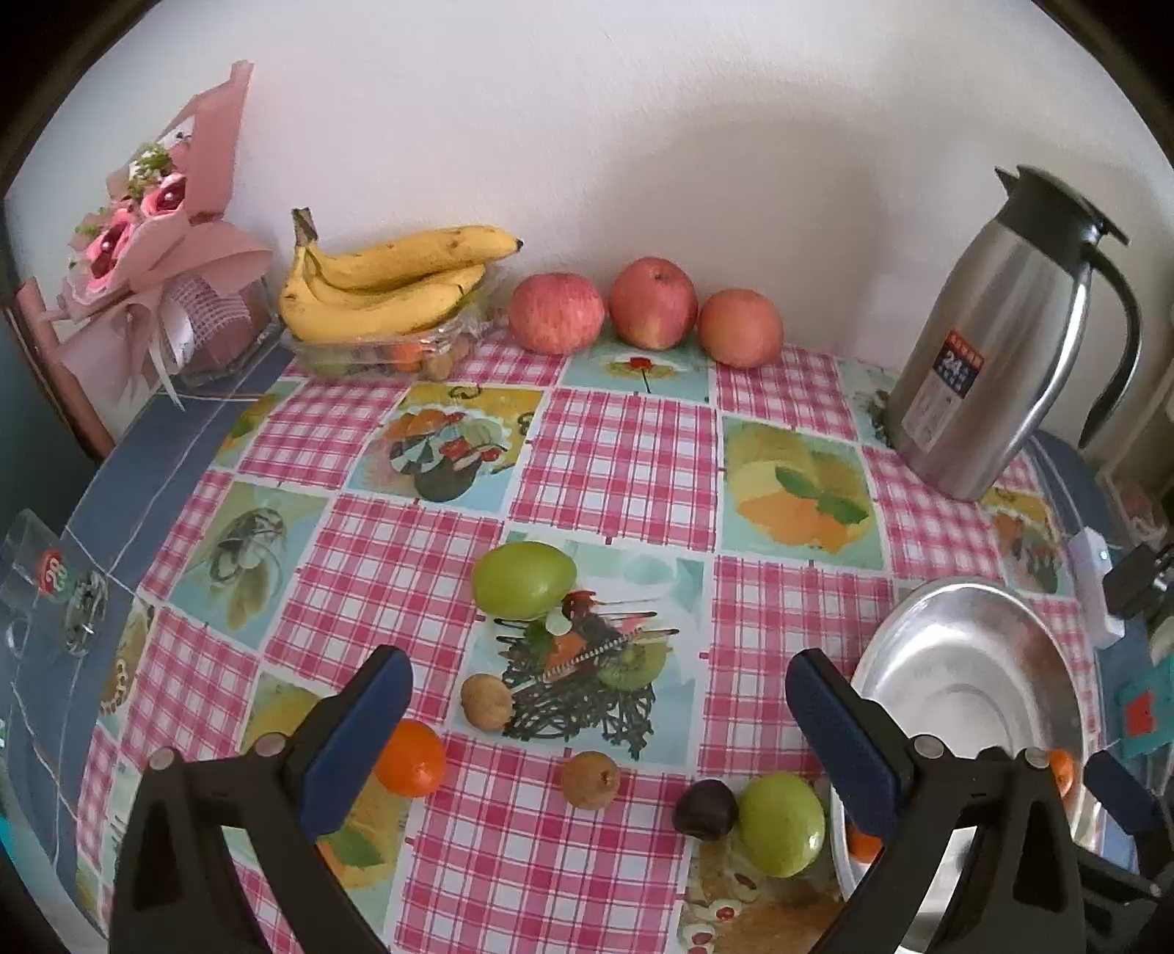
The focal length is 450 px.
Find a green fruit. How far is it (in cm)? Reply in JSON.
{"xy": [523, 577], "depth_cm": 20.9}
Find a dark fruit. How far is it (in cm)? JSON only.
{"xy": [706, 809], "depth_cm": 15.6}
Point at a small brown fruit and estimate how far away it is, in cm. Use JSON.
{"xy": [588, 776], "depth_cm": 16.5}
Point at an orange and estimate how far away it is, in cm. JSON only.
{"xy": [409, 766], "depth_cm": 15.6}
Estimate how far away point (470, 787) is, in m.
0.18
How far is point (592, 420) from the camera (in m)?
0.31
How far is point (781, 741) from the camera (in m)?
0.19
